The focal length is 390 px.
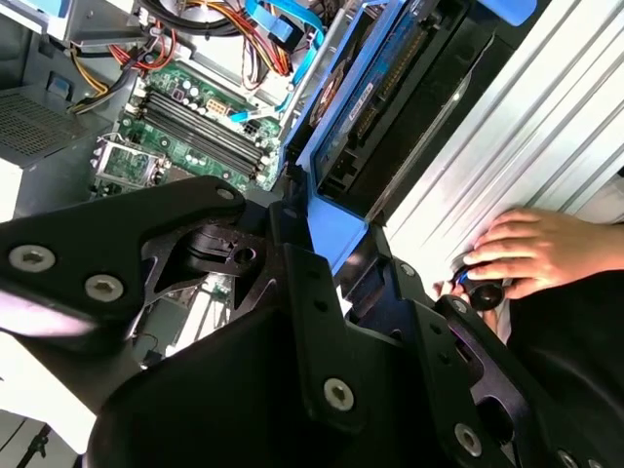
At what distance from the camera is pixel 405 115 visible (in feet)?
0.431

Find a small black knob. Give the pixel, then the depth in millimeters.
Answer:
(485,292), 478 millimeters

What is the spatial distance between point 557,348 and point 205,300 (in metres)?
0.567

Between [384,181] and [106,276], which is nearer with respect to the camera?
[106,276]

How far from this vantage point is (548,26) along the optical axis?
0.381 meters

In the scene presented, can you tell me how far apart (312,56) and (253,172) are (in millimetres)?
149

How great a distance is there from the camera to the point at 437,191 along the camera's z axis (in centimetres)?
46.6

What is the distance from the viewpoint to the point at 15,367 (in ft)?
0.206

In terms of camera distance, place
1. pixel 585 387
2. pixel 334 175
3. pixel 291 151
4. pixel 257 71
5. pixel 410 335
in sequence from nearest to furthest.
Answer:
pixel 410 335, pixel 334 175, pixel 291 151, pixel 257 71, pixel 585 387

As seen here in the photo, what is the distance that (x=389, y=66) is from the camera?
5.01 inches

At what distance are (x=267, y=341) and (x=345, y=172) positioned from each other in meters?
0.080

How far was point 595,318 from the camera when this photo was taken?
59.5 cm

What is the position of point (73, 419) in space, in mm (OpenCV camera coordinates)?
(-38, 30, 61)

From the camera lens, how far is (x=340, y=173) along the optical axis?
0.462 feet

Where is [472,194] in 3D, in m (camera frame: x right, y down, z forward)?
(0.196, -0.045, 0.466)

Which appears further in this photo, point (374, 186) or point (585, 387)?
point (585, 387)

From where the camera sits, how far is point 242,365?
0.229 ft

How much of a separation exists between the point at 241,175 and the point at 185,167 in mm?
63
